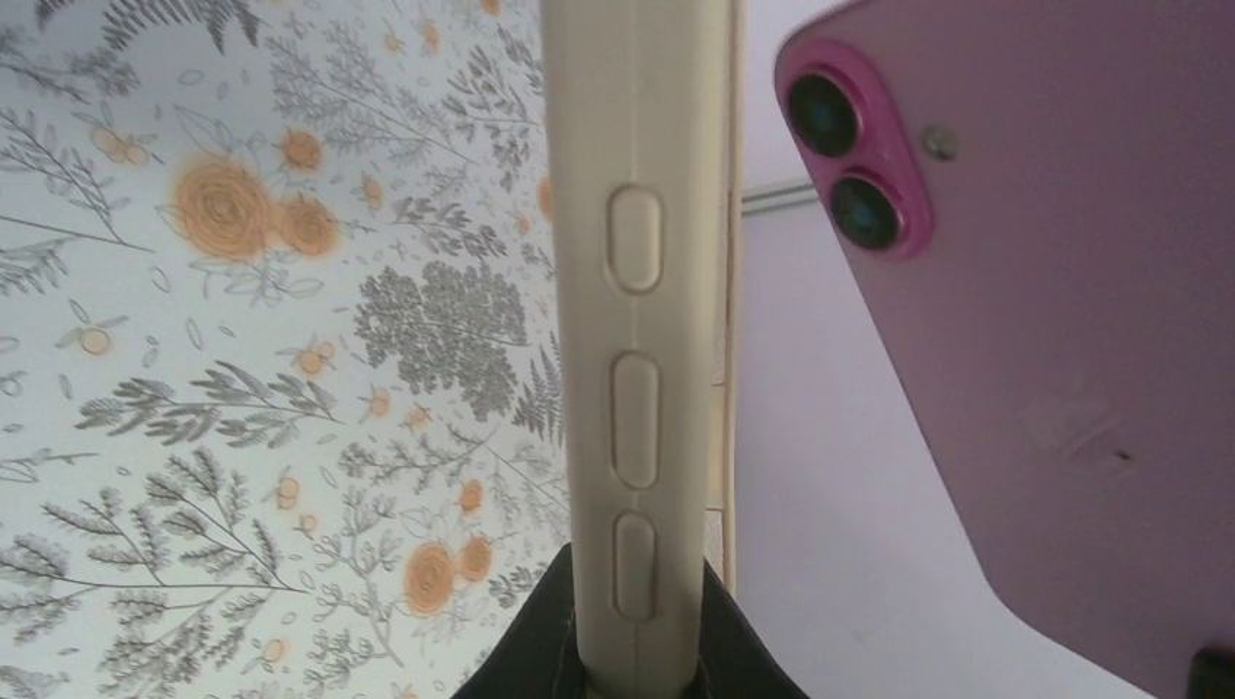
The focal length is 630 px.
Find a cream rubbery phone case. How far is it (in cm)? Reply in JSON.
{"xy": [637, 51], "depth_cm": 4.1}
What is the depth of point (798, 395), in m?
0.828
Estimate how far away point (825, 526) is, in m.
0.789
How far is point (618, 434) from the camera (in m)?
0.050
